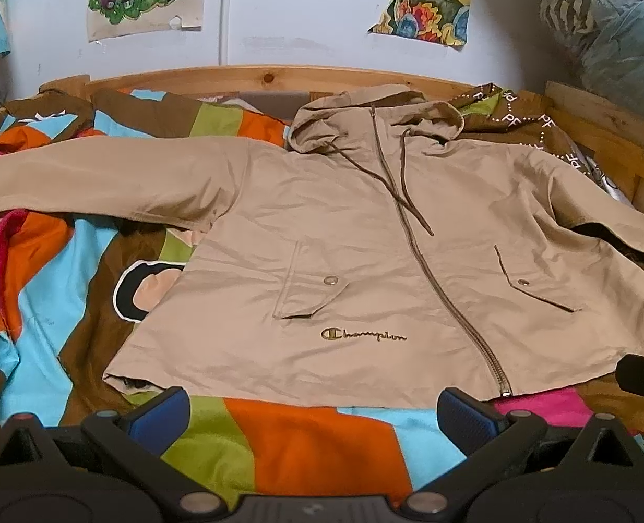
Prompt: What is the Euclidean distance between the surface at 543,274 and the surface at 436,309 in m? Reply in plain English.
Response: The actual distance between the surface at 543,274 and the surface at 436,309 is close to 0.176 metres.

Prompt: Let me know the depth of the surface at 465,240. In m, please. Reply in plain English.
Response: The depth of the surface at 465,240 is 0.502 metres.

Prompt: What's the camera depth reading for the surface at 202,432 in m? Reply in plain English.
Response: From where the picture was taken, the surface at 202,432 is about 0.264 metres away.

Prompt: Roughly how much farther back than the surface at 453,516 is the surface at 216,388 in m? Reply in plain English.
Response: Seen from the camera, the surface at 216,388 lies further off than the surface at 453,516 by about 0.249 metres.

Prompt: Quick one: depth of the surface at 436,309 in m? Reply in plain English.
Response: The surface at 436,309 is at a depth of 0.401 metres.

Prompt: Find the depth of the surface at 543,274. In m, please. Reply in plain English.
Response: Along the camera's viewing axis, the surface at 543,274 is 0.447 metres out.

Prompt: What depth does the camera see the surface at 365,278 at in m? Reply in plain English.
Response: Along the camera's viewing axis, the surface at 365,278 is 0.443 metres out.

